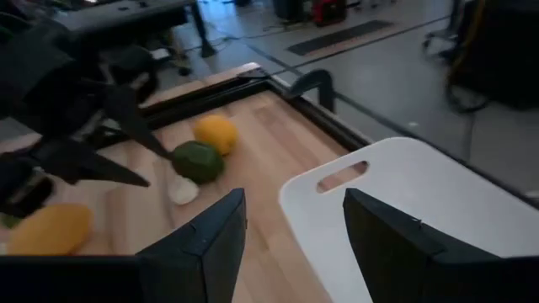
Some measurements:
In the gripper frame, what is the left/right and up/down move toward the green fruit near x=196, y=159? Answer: left by 10.9 cm; down by 7.5 cm
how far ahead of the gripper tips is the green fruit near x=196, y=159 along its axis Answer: 22.9 cm
